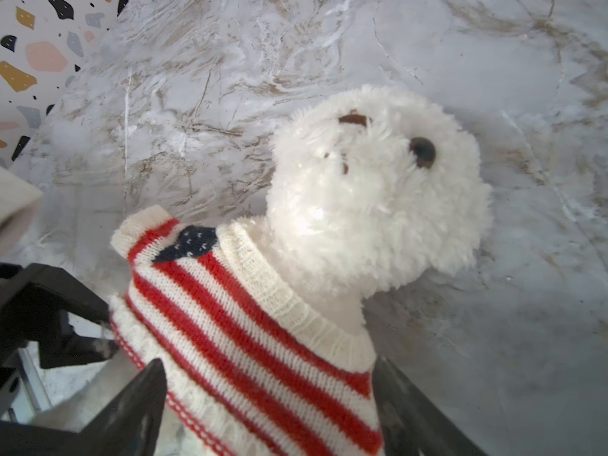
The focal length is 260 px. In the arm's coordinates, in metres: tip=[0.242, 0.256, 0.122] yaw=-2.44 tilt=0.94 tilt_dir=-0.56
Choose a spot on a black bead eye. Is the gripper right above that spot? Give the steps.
Black bead eye: pixel (420, 144)
Where the gripper would land: (292, 365)
Offset right in the image ~ 0.074 m
Offset up in the image ~ 0.096 m
Image right, in the arm's axes = (cos(yaw), sin(yaw)) = (cos(-2.44), sin(-2.44)) = (-0.764, -0.645)
Image up, in the arm's axes = (-sin(yaw), cos(yaw)) = (0.645, -0.764)
Move = offset right * image right + offset up * image up = 0.074 * (-0.764, -0.645) + 0.096 * (0.645, -0.764) = (0.005, -0.121) m
New position = tip + move = (0.242, 0.256) + (0.005, -0.121) = (0.247, 0.135) m
Length of the move = sqrt(0.005**2 + (-0.121)**2) = 0.121 m
Lined up (within 0.02 m)? 0.121 >= 0.02, so no
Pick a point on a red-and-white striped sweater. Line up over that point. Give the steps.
Red-and-white striped sweater: pixel (268, 374)
Where the gripper would land: (292, 365)
Offset right in the image ~ -0.011 m
Offset up in the image ~ -0.004 m
Image right, in the arm's axes = (cos(yaw), sin(yaw)) = (cos(-2.44), sin(-2.44)) = (-0.764, -0.645)
Image up, in the arm's axes = (-sin(yaw), cos(yaw)) = (0.645, -0.764)
Move = offset right * image right + offset up * image up = -0.011 * (-0.764, -0.645) + (-0.004) * (0.645, -0.764) = (0.006, 0.010) m
New position = tip + move = (0.242, 0.256) + (0.006, 0.010) = (0.248, 0.266) m
Length of the move = sqrt(0.006**2 + 0.010**2) = 0.012 m
Lined up before moving (within 0.02 m)? 0.012 < 0.02, so yes
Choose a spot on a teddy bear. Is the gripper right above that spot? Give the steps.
Teddy bear: pixel (241, 301)
Where the gripper would land: (292, 365)
Offset right in the image ~ -0.023 m
Offset up in the image ~ 0.027 m
Image right, in the arm's axes = (cos(yaw), sin(yaw)) = (cos(-2.44), sin(-2.44)) = (-0.764, -0.645)
Image up, in the arm's axes = (-sin(yaw), cos(yaw)) = (0.645, -0.764)
Move = offset right * image right + offset up * image up = -0.023 * (-0.764, -0.645) + 0.027 * (0.645, -0.764) = (0.035, -0.006) m
New position = tip + move = (0.242, 0.256) + (0.035, -0.006) = (0.277, 0.250) m
Length of the move = sqrt(0.035**2 + (-0.006)**2) = 0.036 m
Lined up (within 0.02 m)? 0.036 >= 0.02, so no
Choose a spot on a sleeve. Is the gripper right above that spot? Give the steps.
Sleeve: pixel (147, 233)
Where the gripper would land: (292, 365)
Offset right in the image ~ -0.084 m
Offset up in the image ~ 0.068 m
Image right, in the arm's axes = (cos(yaw), sin(yaw)) = (cos(-2.44), sin(-2.44)) = (-0.764, -0.645)
Image up, in the arm's axes = (-sin(yaw), cos(yaw)) = (0.645, -0.764)
Move = offset right * image right + offset up * image up = -0.084 * (-0.764, -0.645) + 0.068 * (0.645, -0.764) = (0.108, 0.002) m
New position = tip + move = (0.242, 0.256) + (0.108, 0.002) = (0.350, 0.258) m
Length of the move = sqrt(0.108**2 + 0.002**2) = 0.108 m
Lined up (within 0.02 m)? 0.108 >= 0.02, so no
